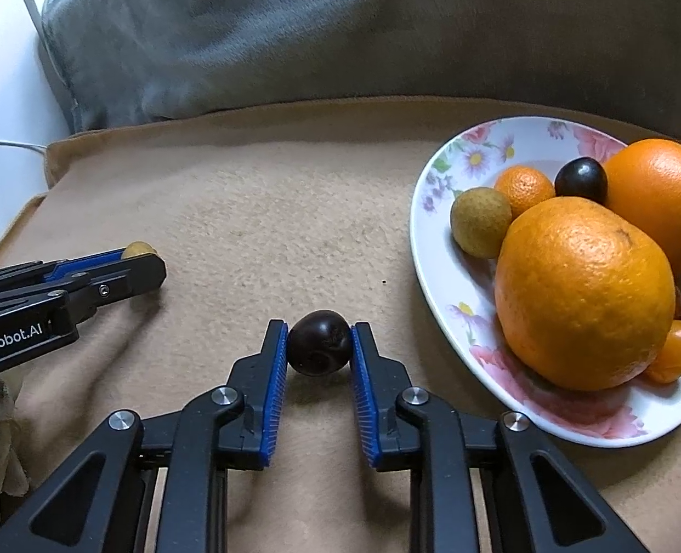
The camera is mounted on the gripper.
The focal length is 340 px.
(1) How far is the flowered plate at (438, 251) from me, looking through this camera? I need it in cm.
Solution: around 13.0 centimetres
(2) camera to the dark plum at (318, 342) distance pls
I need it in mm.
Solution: around 114 millimetres
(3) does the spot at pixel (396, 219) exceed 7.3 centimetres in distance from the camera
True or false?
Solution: true
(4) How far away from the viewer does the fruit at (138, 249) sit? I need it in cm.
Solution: around 15.9 centimetres
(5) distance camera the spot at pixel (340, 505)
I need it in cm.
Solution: around 10.3 centimetres
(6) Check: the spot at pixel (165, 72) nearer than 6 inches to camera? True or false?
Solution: false
